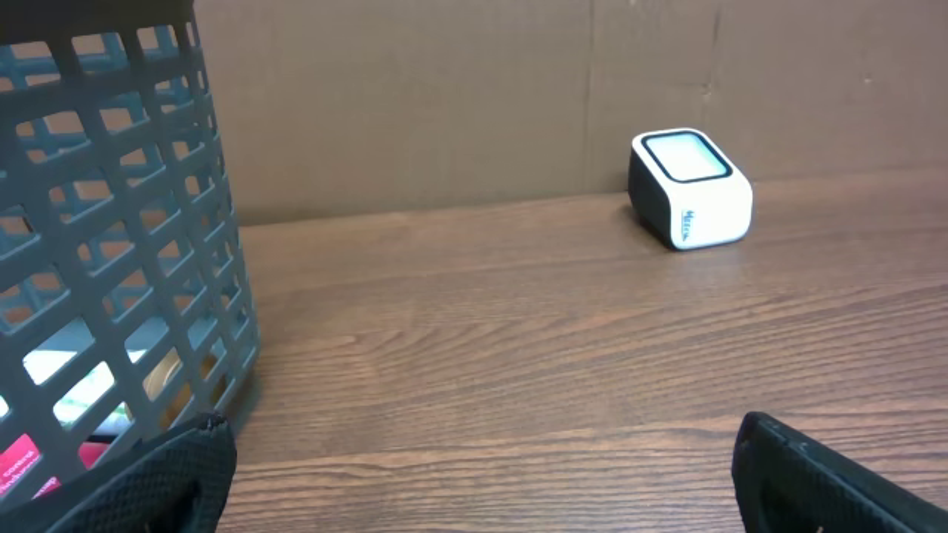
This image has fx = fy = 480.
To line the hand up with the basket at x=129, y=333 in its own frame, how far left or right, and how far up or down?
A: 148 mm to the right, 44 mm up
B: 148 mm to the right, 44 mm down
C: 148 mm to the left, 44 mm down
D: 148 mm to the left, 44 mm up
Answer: C
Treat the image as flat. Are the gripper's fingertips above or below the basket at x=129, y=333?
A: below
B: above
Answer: A
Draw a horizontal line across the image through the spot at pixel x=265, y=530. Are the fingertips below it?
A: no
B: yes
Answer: A
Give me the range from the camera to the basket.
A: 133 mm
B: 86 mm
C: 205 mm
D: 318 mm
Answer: C
